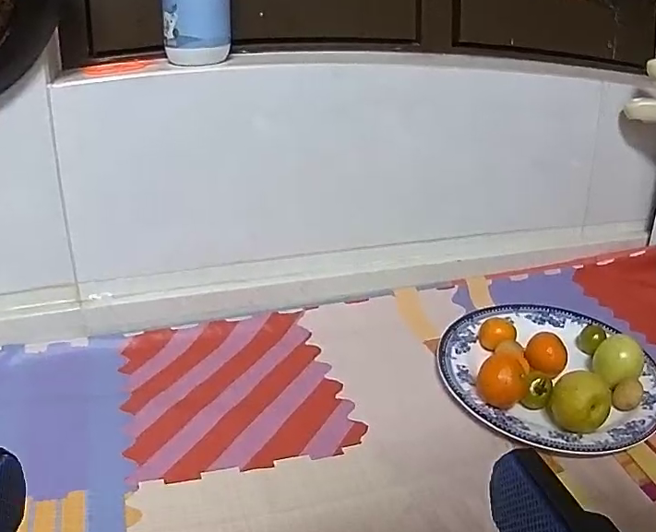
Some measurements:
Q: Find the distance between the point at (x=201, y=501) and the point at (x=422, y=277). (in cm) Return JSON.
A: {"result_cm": 33.9}
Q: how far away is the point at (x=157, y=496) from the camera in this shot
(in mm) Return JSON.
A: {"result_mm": 343}
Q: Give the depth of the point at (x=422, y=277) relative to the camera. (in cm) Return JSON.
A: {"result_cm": 59.2}
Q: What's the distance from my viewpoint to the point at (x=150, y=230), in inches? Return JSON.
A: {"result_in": 19.4}
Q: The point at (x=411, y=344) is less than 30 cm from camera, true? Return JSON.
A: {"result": false}
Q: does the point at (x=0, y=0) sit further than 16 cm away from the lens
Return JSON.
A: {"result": true}
